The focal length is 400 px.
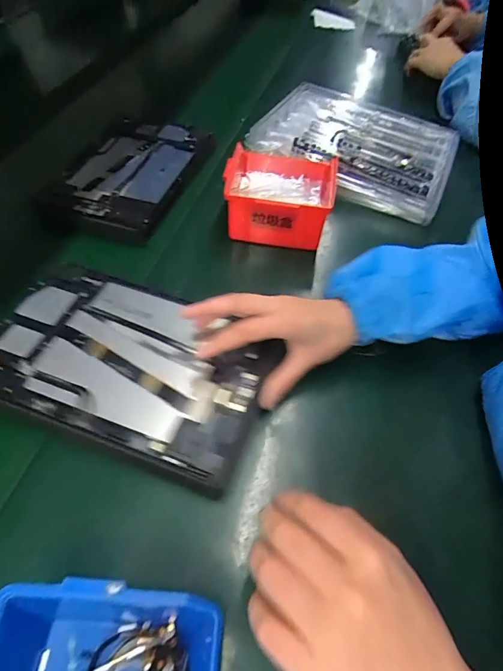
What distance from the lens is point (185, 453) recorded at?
0.31m

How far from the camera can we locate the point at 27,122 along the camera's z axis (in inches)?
28.90

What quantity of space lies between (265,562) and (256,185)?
0.43 metres

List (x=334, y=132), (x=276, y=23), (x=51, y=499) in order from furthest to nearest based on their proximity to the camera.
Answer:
(x=276, y=23) → (x=334, y=132) → (x=51, y=499)

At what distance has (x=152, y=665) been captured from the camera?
24.5 cm

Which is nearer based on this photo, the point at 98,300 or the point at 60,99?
the point at 98,300

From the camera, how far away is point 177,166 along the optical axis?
1.786 feet

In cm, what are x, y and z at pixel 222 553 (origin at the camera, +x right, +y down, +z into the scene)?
(-2.3, 17.9, 32.6)

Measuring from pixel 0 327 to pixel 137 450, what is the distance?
7.24 inches

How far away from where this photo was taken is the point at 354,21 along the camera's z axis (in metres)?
0.96

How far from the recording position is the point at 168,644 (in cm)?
25.2

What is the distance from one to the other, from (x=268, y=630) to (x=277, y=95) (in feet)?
2.99

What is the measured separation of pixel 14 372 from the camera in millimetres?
341

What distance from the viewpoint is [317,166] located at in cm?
53.3

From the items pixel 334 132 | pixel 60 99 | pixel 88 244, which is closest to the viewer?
pixel 88 244

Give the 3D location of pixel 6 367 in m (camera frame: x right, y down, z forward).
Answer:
(-0.212, 0.027, 0.343)

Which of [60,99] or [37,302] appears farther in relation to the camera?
[60,99]

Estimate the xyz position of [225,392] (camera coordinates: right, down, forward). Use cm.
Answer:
(-2.2, 4.9, 33.9)

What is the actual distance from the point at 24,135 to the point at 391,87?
73.3 centimetres

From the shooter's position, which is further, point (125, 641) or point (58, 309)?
point (58, 309)

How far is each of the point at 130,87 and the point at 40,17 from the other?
16.41 inches

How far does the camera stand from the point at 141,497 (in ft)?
1.11
